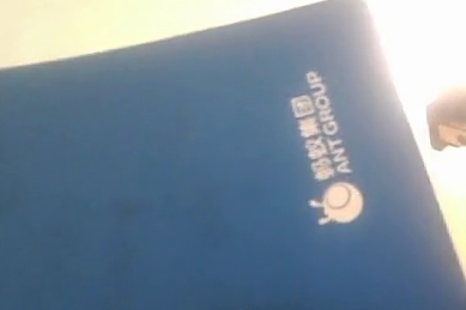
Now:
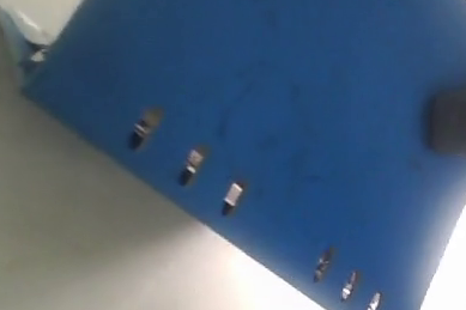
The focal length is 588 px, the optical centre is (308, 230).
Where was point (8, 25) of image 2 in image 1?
out of view
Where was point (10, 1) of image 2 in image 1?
out of view
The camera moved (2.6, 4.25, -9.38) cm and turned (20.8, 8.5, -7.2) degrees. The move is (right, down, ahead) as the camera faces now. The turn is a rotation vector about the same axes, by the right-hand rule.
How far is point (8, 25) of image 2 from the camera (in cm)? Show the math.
In image 1: out of view, so can't triangulate
Estimated depth ≈ 29.9 cm
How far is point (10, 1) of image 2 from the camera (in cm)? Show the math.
In image 1: out of view, so can't triangulate
Estimated depth ≈ 30.5 cm
